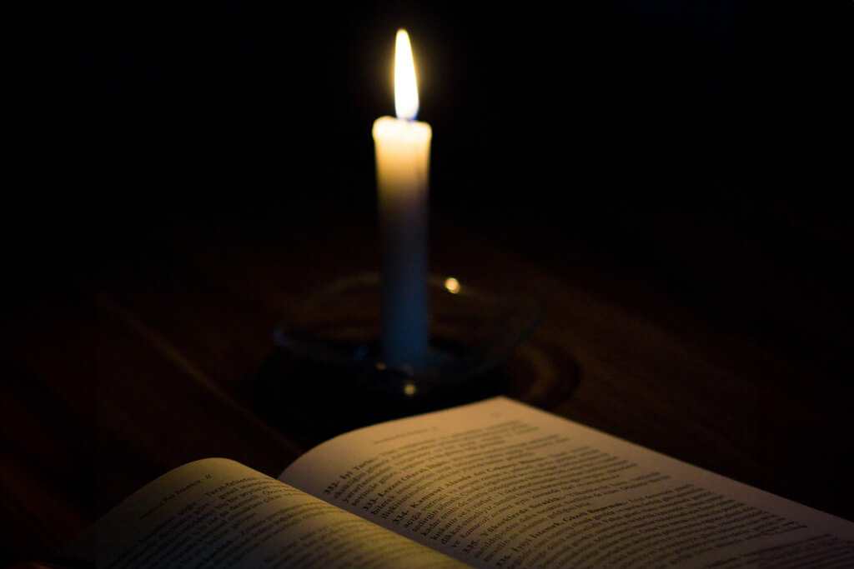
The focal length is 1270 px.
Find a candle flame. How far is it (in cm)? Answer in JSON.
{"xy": [404, 78], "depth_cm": 48.0}
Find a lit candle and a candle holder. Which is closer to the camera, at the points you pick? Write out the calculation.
Lit candle: at (404, 217), depth: about 49.1 cm
Candle holder: at (449, 331), depth: about 56.2 cm
Depths: 49.1 < 56.2
Answer: lit candle
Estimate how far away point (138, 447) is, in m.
0.473
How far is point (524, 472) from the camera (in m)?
0.442
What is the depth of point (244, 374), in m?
0.526
